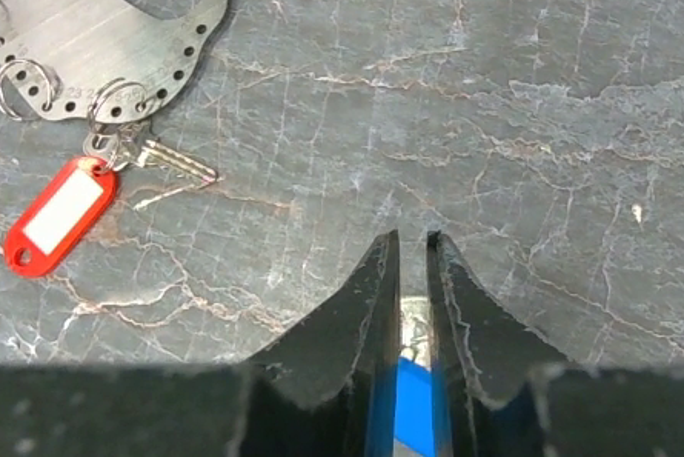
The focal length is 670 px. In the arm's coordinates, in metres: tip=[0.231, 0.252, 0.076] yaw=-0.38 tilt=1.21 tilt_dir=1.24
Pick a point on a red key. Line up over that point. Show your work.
Red key: at (62, 217)
Going straight down, the gripper lands at: (442, 290)
Gap right in the image ≈ -0.134 m
Gap up in the image ≈ 0.028 m
Image right, in the arm's axes = (cos(yaw), sin(yaw)) = (cos(-0.38), sin(-0.38)) = (0.929, -0.371)
Image up, in the arm's axes = (-sin(yaw), cos(yaw)) = (0.371, 0.929)
Move = gap right × image right + gap up × image up = -0.134 × (0.929, -0.371) + 0.028 × (0.371, 0.929) = (-0.114, 0.076) m
Goal = tip + move = (0.231, 0.252) + (-0.114, 0.076) = (0.117, 0.328) m
Distance to move = √((-0.114)² + 0.076²) = 0.137 m
Lined up to begin with (within 0.02 m)? 0.137 ≥ 0.02, so no
